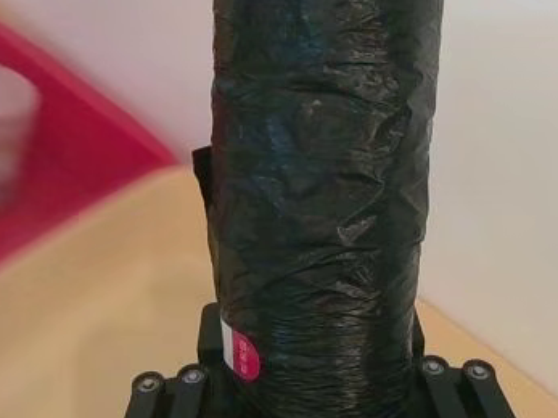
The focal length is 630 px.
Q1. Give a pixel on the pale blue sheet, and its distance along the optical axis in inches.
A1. Not in this picture.

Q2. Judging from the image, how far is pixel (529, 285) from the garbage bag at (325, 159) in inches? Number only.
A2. 10

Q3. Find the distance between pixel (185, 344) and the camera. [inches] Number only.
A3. 15

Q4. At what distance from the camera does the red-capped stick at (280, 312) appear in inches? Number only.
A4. No red-capped stick visible.

